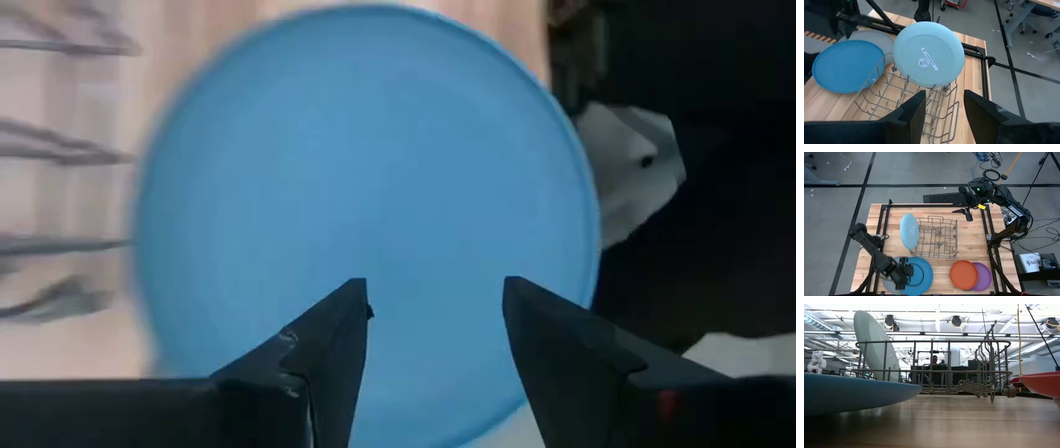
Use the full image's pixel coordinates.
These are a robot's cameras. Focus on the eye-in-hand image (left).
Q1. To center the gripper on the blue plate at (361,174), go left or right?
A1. left

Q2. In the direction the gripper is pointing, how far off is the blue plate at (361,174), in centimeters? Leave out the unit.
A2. 13.9

